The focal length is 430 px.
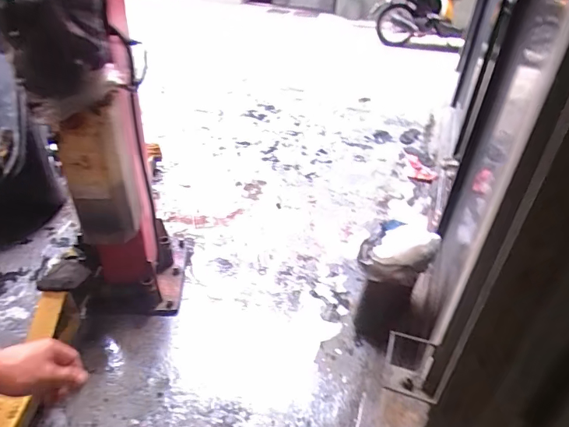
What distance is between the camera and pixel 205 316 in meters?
1.722

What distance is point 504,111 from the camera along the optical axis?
1859 mm

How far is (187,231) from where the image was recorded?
83.72 inches

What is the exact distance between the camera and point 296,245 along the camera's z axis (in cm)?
208.2

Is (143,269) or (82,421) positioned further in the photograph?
(143,269)

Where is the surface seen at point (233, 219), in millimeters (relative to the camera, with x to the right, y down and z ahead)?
(-258, 30, 2195)

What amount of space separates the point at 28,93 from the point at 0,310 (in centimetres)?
104.7

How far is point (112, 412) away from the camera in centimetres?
137.9

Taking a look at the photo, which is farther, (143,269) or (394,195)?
(394,195)

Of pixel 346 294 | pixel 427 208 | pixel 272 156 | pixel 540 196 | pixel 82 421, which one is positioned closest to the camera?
pixel 540 196

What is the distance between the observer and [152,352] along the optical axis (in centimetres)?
157.0

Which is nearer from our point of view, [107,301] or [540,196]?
[540,196]

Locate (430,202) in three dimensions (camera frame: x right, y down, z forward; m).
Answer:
(0.792, -0.056, 2.370)

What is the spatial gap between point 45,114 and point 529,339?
1.208 meters

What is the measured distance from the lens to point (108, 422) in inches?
52.90

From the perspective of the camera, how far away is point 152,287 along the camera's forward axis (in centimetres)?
164.6

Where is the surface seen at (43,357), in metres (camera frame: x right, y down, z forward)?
(-0.294, 0.175, 0.518)

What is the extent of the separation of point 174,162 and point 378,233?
4.589 feet

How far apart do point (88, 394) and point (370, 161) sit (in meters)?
2.016

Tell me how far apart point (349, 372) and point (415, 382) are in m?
0.264

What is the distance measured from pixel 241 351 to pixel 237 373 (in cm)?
10.4

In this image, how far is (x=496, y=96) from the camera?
1.731 meters

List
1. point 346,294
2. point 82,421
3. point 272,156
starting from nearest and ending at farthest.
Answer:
point 82,421 → point 346,294 → point 272,156
